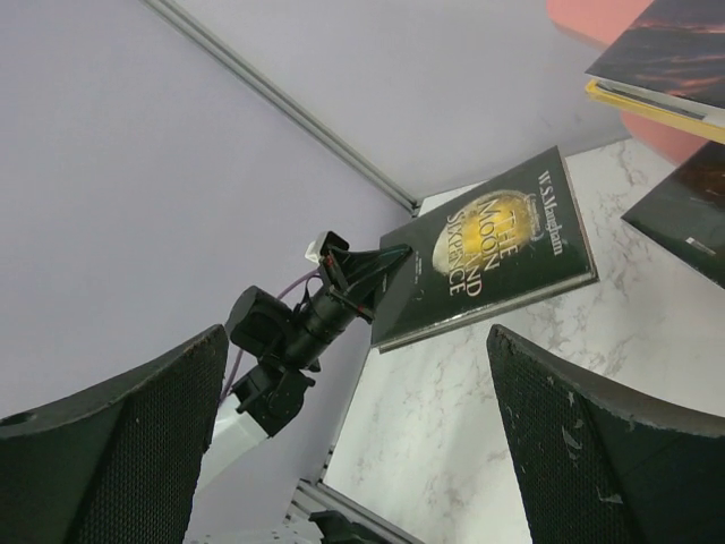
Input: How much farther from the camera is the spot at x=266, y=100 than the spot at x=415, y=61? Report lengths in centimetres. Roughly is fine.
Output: 20 centimetres.
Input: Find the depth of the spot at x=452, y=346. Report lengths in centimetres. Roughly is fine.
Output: 81 centimetres.
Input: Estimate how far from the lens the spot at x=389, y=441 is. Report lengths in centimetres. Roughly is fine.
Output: 82 centimetres.
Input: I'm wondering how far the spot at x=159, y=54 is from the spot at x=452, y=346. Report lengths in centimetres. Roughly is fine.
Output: 79 centimetres.
